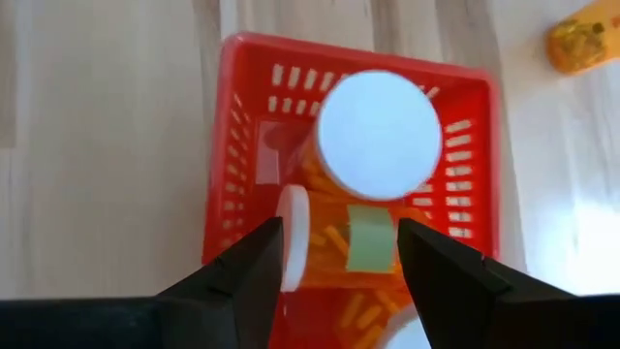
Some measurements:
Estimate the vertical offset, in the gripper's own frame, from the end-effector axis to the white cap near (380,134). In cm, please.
up 3.1 cm
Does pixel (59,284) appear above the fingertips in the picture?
no
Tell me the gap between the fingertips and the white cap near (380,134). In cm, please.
3.4 cm
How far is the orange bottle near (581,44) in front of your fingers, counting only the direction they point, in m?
0.117 m
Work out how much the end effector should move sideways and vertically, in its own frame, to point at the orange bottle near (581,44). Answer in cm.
right 15.7 cm and up 6.4 cm
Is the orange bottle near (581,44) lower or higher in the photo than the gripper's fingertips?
higher
